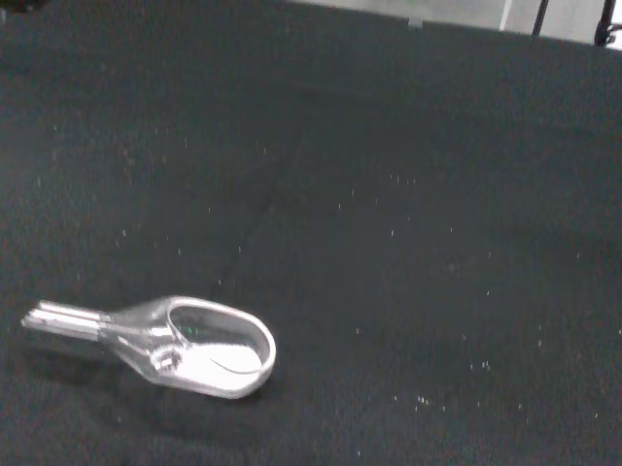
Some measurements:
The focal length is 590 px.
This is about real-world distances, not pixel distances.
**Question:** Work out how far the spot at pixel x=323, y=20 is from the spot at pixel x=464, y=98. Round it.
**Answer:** 0.26 m.

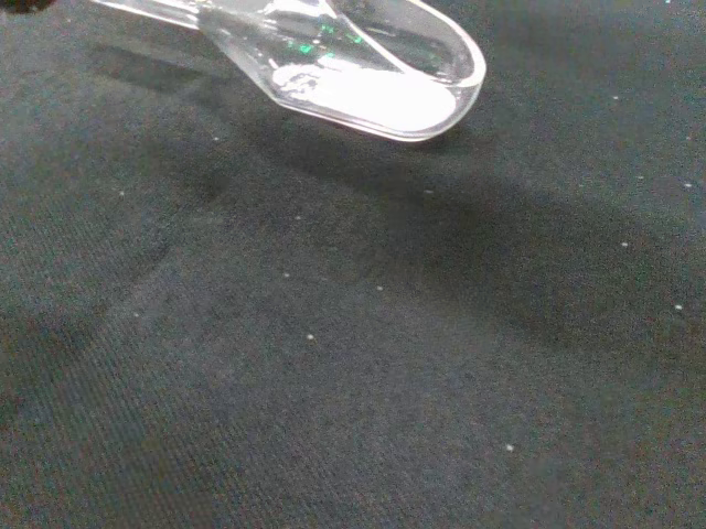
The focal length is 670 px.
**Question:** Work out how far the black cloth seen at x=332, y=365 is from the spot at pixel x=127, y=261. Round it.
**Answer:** 0.05 m.

